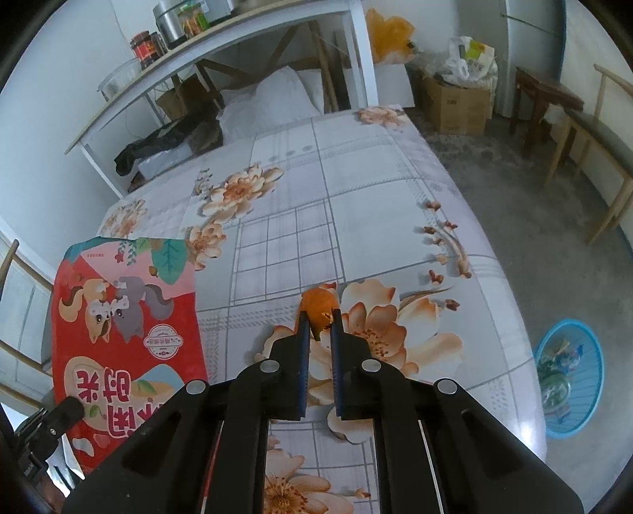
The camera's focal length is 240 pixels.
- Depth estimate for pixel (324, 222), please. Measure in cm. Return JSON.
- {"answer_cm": 22.0}
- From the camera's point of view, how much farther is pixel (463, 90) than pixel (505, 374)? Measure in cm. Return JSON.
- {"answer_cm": 69.1}
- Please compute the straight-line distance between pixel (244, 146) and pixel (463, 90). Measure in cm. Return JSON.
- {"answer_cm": 110.5}
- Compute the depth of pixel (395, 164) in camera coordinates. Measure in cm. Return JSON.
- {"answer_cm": 24.6}
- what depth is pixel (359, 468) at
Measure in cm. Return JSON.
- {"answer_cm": 10.7}
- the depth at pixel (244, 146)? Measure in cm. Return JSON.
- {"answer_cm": 36.0}
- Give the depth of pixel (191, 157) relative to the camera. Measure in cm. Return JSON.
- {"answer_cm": 82.2}
